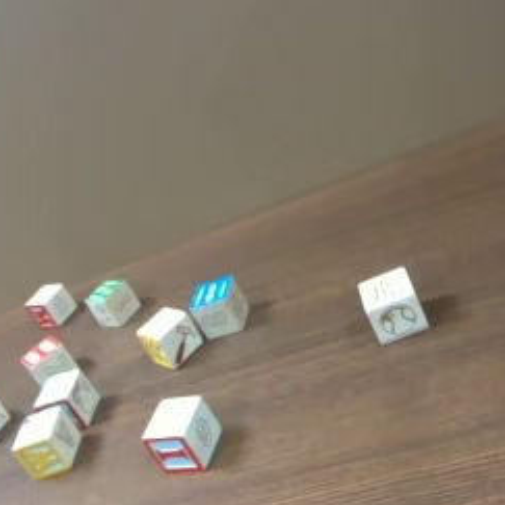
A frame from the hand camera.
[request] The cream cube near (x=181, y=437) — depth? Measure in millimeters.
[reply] 365mm.
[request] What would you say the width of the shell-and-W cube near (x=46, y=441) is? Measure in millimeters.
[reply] 42mm.
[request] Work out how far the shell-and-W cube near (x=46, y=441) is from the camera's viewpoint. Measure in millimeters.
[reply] 424mm.
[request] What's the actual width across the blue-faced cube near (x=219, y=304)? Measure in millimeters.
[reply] 36mm.
